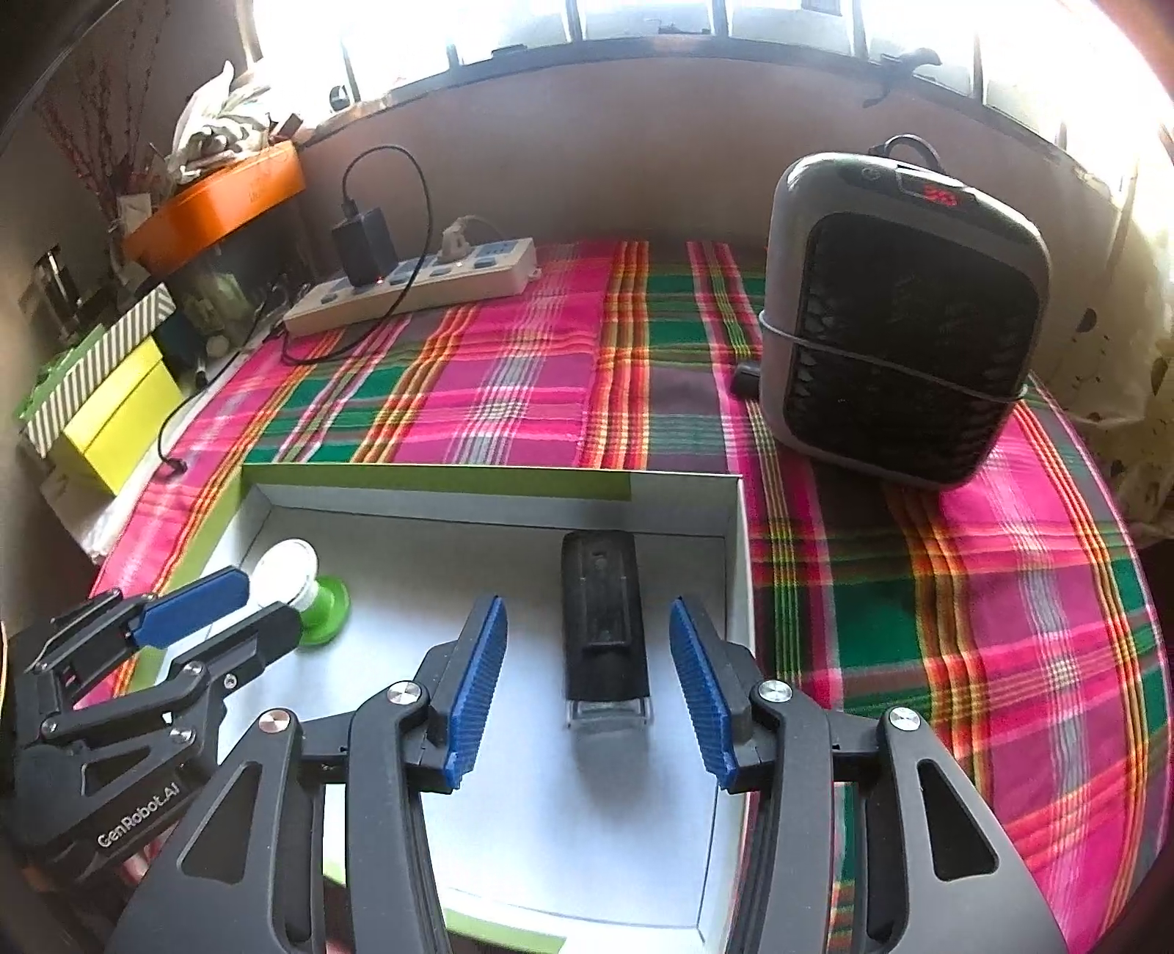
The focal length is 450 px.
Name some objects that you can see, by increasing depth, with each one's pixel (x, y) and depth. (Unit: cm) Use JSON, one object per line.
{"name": "white cardboard box", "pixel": [557, 838], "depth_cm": 10.6}
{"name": "gray portable heater", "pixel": [905, 304], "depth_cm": 11.3}
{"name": "black plastic device", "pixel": [607, 675], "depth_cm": 11.9}
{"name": "black plastic device", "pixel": [745, 381], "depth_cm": 21.9}
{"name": "white power strip", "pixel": [501, 268], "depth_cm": 31.6}
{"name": "black plastic device", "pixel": [365, 248], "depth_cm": 32.2}
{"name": "black power adapter", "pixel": [365, 249], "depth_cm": 32.3}
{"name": "white plug", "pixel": [455, 246], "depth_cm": 34.2}

